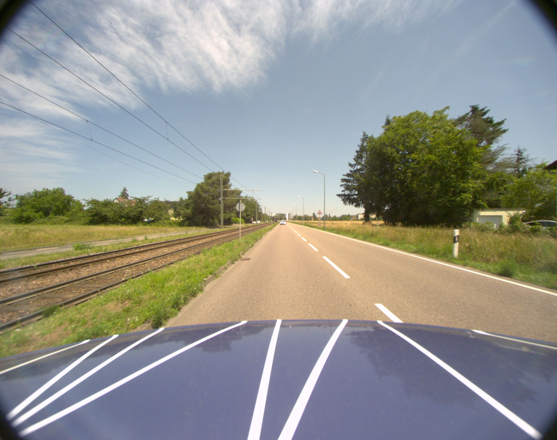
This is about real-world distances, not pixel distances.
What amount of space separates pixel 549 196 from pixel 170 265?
35.6 meters

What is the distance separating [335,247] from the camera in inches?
439

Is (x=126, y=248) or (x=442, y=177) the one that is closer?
(x=126, y=248)

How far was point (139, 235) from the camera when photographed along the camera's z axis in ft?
77.9

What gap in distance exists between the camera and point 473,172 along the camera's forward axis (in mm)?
21601

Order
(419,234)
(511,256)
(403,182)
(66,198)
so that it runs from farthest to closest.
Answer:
1. (66,198)
2. (403,182)
3. (419,234)
4. (511,256)

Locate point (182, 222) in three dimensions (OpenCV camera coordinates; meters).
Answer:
(-24.41, -0.04, 49.25)

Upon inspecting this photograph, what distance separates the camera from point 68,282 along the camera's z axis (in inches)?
247

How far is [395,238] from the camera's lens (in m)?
12.4

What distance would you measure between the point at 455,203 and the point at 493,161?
703 inches

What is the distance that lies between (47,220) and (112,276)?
68925mm

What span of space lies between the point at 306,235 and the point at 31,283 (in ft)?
55.8

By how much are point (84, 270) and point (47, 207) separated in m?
73.7

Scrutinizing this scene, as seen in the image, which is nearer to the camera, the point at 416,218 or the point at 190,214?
the point at 416,218

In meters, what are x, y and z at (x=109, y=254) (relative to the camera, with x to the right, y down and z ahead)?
(-9.43, 1.82, 10.87)

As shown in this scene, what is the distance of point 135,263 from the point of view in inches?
352

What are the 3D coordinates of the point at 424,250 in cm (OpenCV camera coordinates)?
(611, 119, 826)

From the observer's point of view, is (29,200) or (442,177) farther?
(29,200)

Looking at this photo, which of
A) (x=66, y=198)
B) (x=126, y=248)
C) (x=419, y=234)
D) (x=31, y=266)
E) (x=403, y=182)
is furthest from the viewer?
(x=66, y=198)

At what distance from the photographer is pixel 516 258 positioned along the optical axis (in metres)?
6.13

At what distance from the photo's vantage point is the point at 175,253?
11047 mm

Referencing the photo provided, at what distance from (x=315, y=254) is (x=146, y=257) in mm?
8867

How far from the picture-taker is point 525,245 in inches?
246
